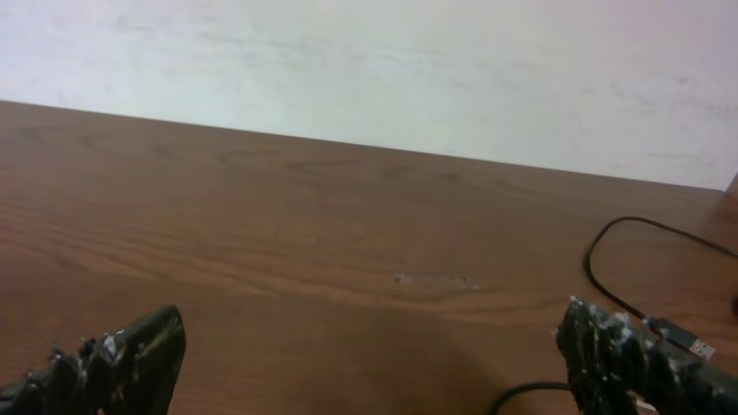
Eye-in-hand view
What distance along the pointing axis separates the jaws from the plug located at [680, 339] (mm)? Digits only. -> 174
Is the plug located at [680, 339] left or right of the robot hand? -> right
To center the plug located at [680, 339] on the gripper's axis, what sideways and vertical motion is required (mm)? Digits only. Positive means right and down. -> 272, 168
